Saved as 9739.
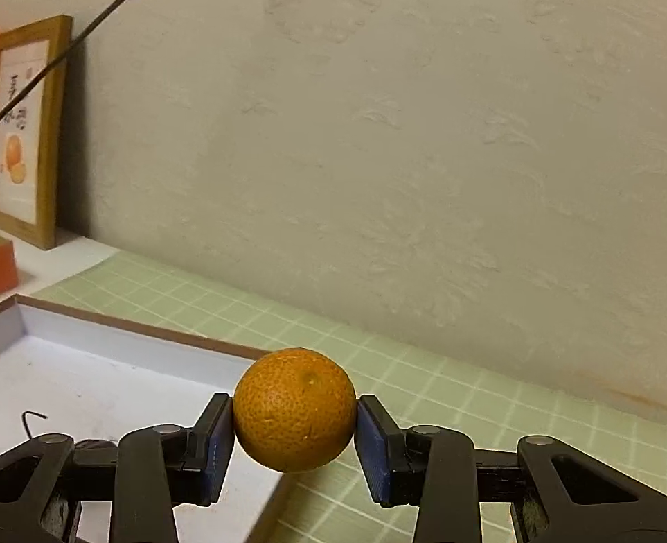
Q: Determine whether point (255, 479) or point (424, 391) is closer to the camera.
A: point (255, 479)
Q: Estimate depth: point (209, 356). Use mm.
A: roughly 416 millimeters
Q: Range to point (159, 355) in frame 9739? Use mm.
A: roughly 429 millimeters
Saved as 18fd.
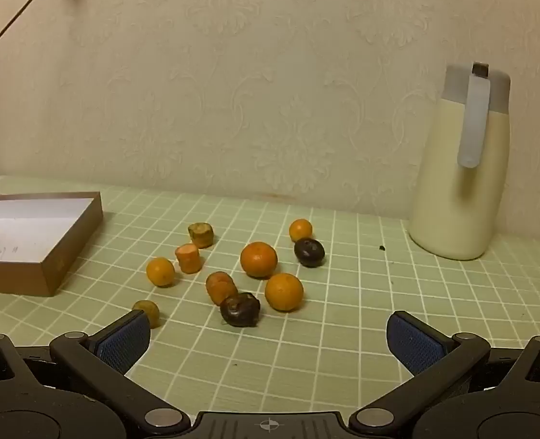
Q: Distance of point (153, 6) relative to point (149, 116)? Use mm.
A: roughly 212 millimeters
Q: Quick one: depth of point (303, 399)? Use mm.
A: roughly 272 millimeters
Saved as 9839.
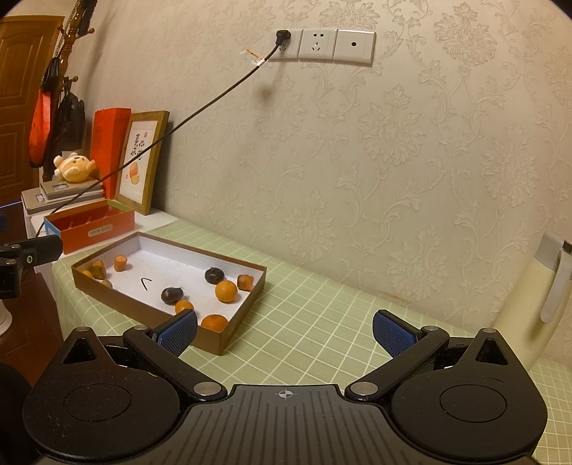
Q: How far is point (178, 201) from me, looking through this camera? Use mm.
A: roughly 837 millimeters
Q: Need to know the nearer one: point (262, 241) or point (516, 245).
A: point (516, 245)
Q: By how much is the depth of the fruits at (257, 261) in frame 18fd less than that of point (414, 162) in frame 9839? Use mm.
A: 66 millimeters
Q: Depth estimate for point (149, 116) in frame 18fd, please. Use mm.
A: roughly 637 millimeters
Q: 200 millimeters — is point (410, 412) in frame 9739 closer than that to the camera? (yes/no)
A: no
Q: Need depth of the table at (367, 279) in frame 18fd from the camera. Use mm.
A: roughly 434 millimeters
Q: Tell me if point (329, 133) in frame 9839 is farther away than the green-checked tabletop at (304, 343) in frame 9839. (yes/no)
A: yes
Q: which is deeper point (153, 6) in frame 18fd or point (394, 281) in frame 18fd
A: point (153, 6) in frame 18fd
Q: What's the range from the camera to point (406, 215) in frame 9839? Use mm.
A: roughly 518 millimeters
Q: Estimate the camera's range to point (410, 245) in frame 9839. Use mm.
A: roughly 530 millimeters
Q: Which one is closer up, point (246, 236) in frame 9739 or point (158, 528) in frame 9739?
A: point (158, 528) in frame 9739
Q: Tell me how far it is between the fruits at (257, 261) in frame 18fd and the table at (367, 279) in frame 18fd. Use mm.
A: roughly 139 millimeters
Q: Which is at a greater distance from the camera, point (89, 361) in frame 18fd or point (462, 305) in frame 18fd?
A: point (462, 305) in frame 18fd
